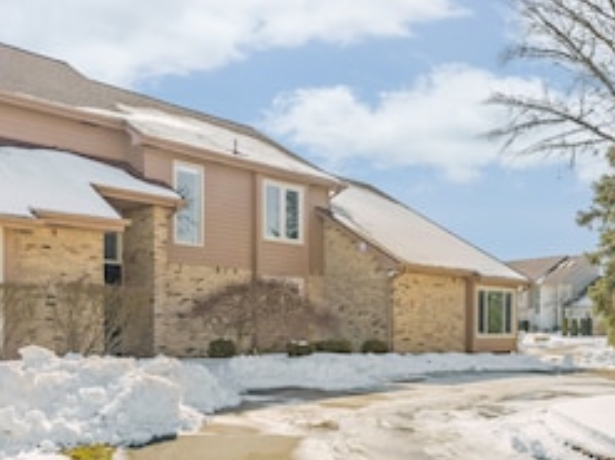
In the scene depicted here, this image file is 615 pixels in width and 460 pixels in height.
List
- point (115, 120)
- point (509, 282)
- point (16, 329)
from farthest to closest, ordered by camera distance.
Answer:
point (509, 282)
point (115, 120)
point (16, 329)

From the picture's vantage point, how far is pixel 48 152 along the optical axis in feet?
53.7

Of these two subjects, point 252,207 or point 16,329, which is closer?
point 16,329

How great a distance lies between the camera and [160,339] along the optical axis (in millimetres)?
16279

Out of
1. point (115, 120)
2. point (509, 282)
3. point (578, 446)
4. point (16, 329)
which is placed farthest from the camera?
point (509, 282)

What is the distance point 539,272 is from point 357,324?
43.7 meters

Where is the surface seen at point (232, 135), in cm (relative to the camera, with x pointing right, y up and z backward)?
(-223, 284, -2237)

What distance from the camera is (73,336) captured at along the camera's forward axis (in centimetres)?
1208

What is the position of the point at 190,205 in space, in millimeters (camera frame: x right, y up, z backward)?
(-2913, 502, -17966)

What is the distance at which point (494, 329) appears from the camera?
72.9 feet

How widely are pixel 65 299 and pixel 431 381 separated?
7668 millimetres

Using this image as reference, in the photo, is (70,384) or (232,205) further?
(232,205)

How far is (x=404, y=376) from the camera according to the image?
15635 millimetres

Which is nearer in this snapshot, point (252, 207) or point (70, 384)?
point (70, 384)

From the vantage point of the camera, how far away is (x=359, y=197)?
80.9 ft

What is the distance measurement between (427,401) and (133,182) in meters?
9.08

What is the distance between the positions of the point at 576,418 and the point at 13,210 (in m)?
10.1

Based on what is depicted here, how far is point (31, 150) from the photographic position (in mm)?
16151

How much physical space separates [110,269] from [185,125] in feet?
18.5

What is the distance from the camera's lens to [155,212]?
1664 cm

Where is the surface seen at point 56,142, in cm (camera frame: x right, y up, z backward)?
(-582, 189, -1709)

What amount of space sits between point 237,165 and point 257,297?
4199 mm

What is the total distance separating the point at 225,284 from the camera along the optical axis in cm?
1796
